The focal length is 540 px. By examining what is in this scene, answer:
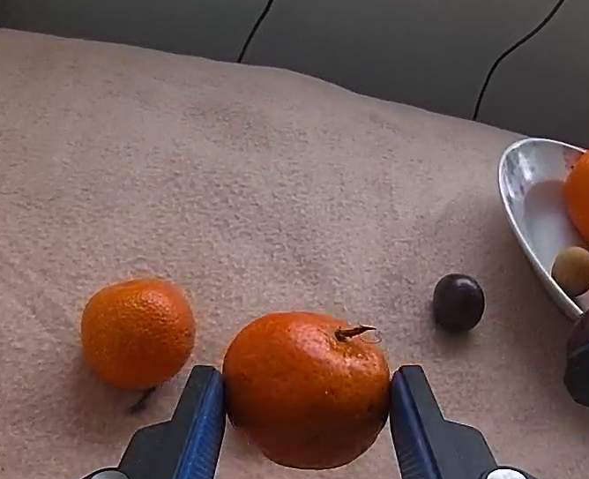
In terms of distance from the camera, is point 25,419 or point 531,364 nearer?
point 25,419

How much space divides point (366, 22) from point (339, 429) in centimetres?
42.2

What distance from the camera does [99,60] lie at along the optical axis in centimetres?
29.8

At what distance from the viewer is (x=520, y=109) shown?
53.8 centimetres

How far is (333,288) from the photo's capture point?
22.5 cm

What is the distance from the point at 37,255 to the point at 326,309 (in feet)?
0.383

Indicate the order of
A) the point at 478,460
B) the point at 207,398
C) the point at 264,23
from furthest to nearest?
1. the point at 264,23
2. the point at 207,398
3. the point at 478,460

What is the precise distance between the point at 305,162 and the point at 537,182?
144mm

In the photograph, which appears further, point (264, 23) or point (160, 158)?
point (264, 23)

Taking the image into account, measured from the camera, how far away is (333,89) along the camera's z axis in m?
0.347

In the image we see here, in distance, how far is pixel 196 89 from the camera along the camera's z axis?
30.0 cm

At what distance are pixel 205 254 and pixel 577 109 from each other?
0.508 meters

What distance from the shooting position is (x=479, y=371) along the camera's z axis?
0.707ft

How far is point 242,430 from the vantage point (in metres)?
0.117

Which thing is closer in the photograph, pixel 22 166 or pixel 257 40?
pixel 22 166

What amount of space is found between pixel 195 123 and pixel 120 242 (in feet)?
0.313

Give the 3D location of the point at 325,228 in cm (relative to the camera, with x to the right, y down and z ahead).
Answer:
(1.4, -0.5, 25.0)

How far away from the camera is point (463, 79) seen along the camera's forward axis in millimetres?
506

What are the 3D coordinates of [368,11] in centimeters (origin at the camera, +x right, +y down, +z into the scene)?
(6.5, -20.2, 45.0)

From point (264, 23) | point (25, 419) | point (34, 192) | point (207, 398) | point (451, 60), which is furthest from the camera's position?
point (451, 60)

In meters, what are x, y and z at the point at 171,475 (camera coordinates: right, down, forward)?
(-0.020, 0.039, 0.081)

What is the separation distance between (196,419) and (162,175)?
0.164 metres

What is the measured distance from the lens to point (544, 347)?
235 millimetres
